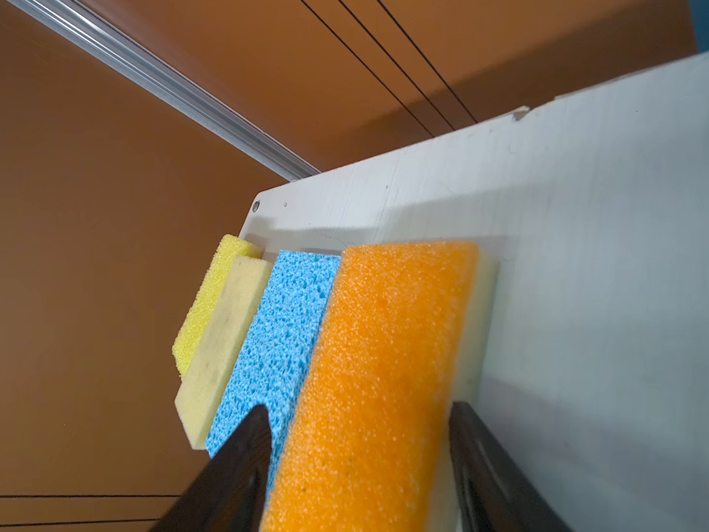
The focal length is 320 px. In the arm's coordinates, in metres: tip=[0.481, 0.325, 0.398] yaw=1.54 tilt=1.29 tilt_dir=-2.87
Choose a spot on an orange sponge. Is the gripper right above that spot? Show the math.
Orange sponge: pixel (365, 475)
Where the gripper would land: (390, 426)
Error right in the picture ≈ -0.013 m
Error up in the picture ≈ -0.010 m
Picture right, in the arm's axes = (cos(yaw), sin(yaw)) = (cos(1.54), sin(1.54)) = (0.031, 1.000)
Picture up, in the arm's axes = (-sin(yaw), cos(yaw)) = (-1.000, 0.031)
Move = error right * picture right + error up * picture up = -0.013 * (0.031, 1.000) + (-0.010) * (-1.000, 0.031) = (0.010, -0.013) m
Goal = tip + move = (0.481, 0.325) + (0.010, -0.013) = (0.491, 0.312) m
Distance to move = sqrt(0.010^2 + (-0.013)^2) = 0.016 m
Lined up (within 0.02 m)? 0.016 < 0.02, so yes
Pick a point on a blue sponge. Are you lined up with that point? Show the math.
Blue sponge: pixel (272, 365)
Where the gripper would land: (390, 426)
Error right in the picture ≈ -0.086 m
Error up in the picture ≈ 0.041 m
Picture right, in the arm's axes = (cos(yaw), sin(yaw)) = (cos(1.54), sin(1.54)) = (0.031, 1.000)
Picture up, in the arm's axes = (-sin(yaw), cos(yaw)) = (-1.000, 0.031)
Move = error right * picture right + error up * picture up = -0.086 * (0.031, 1.000) + 0.041 * (-1.000, 0.031) = (-0.044, -0.085) m
Goal = tip + move = (0.481, 0.325) + (-0.044, -0.085) = (0.437, 0.240) m
Distance to move = sqrt((-0.044)^2 + (-0.085)^2) = 0.096 m
Lined up (within 0.02 m)? 0.096 >= 0.02, so no
